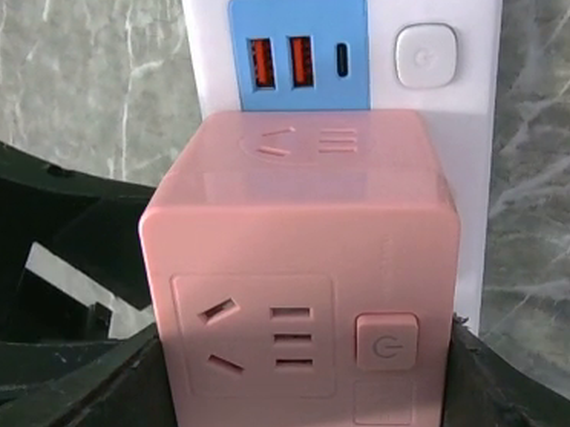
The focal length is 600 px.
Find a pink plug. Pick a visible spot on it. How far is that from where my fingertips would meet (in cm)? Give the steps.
Where the fingertips would meet: at (308, 327), depth ≈ 14.9 cm
Pink plug: at (299, 231), depth ≈ 10.9 cm
Ahead = object depth − fingertip depth = 10.9 − 14.9 = -4.0 cm
Right of the fingertips ≈ 0.0 cm
Down from the fingertips ≈ -2.2 cm
Distance = √(ahead² + right² + down²) = √((-4.0)² + 0.0² + (-2.2)²) = 4.6 cm
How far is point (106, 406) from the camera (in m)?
0.10
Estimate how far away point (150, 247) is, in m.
0.11
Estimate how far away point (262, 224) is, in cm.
10.9
